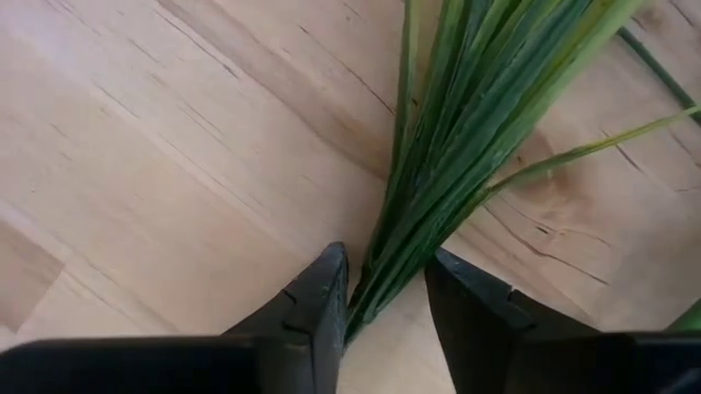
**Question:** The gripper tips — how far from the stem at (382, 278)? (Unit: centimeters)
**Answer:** Estimated at 1.5 centimeters.

